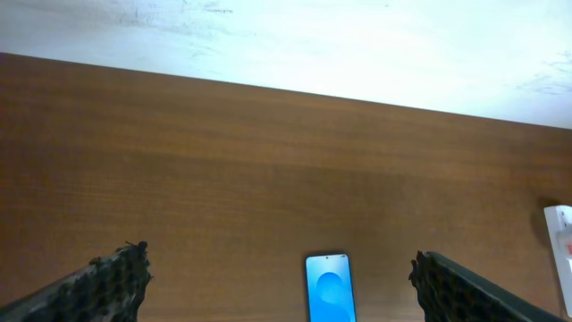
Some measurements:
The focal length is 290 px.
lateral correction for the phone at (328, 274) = right
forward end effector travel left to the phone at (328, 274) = 27.2 cm
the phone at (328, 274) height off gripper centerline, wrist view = 29.9 cm down
